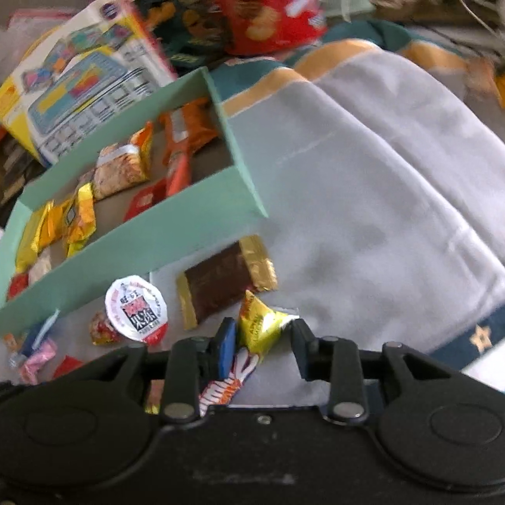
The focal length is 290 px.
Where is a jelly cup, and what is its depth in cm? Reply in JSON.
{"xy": [137, 308], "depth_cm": 19.3}
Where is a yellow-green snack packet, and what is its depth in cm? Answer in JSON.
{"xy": [260, 329], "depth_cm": 14.0}
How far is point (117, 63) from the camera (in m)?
0.334
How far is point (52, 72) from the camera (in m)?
0.296
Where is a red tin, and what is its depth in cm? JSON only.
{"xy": [270, 21], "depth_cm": 32.3}
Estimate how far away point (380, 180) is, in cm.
20.1
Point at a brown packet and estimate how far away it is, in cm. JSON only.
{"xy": [220, 282], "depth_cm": 19.7}
